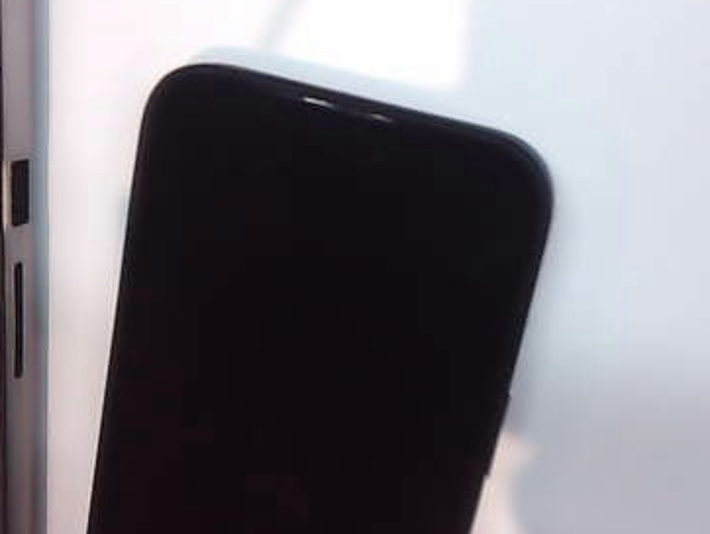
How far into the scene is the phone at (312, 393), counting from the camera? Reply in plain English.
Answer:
About 18.1 cm from the camera.
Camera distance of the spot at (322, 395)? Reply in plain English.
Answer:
18.1 cm from the camera.
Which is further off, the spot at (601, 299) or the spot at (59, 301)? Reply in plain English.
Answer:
Looks like the spot at (59, 301).
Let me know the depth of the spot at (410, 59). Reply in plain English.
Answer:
The spot at (410, 59) sits about 17.1 cm away.
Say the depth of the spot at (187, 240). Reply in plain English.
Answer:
Its depth is about 18.3 cm.
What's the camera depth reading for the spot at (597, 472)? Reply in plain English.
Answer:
Its depth is about 18.0 cm.
